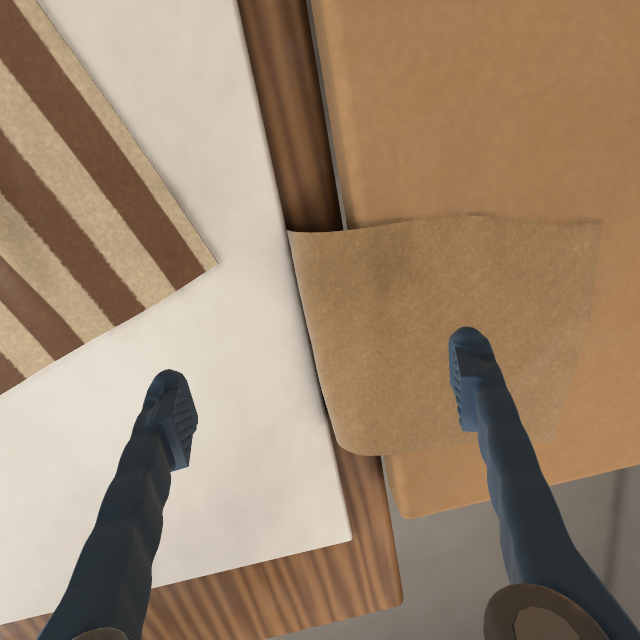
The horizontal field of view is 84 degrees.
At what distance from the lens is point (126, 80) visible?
20.1cm

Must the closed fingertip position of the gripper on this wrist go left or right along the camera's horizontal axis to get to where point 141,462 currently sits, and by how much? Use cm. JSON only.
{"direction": "left", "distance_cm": 5.8}

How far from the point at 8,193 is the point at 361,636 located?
6.448 ft

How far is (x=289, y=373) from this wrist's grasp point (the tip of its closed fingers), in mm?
97

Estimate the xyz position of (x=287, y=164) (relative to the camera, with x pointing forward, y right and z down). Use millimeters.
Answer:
(230, -21, -101)

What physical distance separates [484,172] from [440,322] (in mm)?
90

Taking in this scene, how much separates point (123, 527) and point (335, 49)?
0.706ft

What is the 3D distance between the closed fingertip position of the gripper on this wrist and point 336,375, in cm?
6.7

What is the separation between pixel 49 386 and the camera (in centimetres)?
25.2

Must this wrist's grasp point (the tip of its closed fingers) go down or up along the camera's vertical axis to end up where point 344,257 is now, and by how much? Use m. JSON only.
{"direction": "up", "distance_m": 0.065}

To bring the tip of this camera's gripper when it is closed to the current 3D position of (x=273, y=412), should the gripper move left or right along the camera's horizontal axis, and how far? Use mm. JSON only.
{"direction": "left", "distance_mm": 36}

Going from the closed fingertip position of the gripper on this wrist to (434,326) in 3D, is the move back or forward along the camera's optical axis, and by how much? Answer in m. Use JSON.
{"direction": "forward", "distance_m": 0.053}

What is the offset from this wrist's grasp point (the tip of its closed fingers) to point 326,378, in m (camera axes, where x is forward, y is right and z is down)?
(0.070, 0.005, 0.012)

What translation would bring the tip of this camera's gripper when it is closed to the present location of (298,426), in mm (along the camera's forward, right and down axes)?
(109, -16, 57)

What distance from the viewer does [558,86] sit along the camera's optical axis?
0.191 metres

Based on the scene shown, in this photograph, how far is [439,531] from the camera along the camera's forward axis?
53.90 inches

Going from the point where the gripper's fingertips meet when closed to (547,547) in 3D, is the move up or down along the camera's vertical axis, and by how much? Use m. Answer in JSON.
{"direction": "down", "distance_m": 0.017}

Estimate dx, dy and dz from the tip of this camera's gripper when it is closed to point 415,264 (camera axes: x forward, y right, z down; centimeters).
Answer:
(3.8, 5.8, -6.1)

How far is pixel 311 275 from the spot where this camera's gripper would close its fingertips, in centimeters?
7.4

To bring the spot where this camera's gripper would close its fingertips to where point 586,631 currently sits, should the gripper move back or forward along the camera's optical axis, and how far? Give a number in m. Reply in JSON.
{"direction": "back", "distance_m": 0.120}
